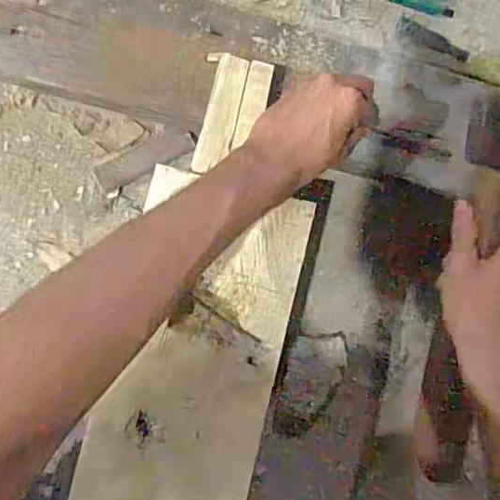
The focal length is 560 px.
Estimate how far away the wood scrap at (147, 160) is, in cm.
56.0
